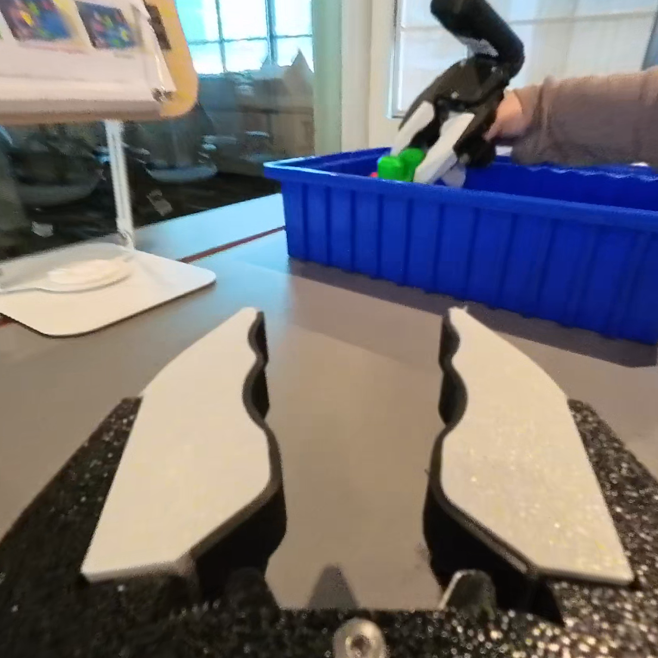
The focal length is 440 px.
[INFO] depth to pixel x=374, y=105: 4347 mm
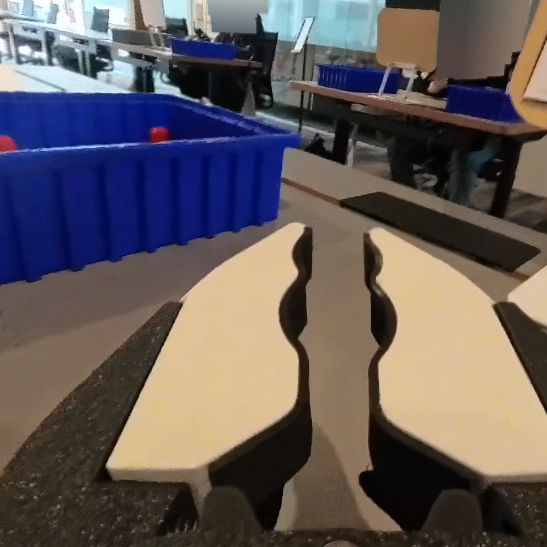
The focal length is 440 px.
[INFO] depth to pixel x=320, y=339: 323 mm
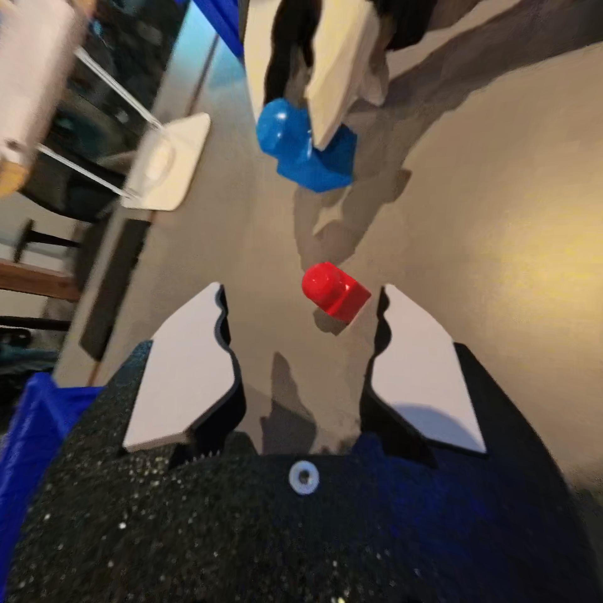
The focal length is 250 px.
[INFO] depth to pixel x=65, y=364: 491 mm
